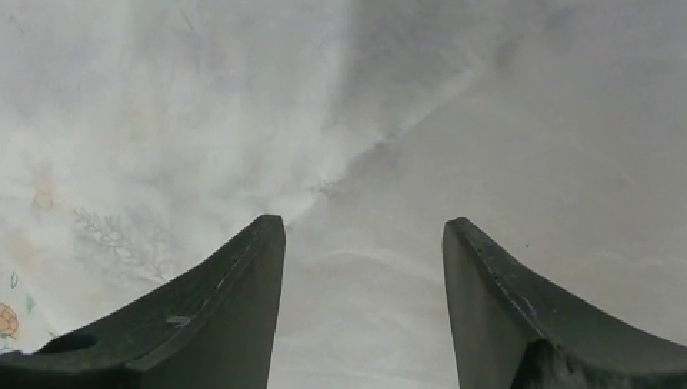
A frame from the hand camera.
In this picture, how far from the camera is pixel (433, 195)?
approx. 21.5 centimeters

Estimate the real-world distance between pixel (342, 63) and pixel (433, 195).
approx. 5.5 centimeters

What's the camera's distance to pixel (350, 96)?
approx. 21.2 centimeters

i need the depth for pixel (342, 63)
approx. 20.9 centimeters

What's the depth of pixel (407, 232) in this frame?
approx. 22.2 centimeters

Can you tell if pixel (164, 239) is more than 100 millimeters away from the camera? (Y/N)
Y

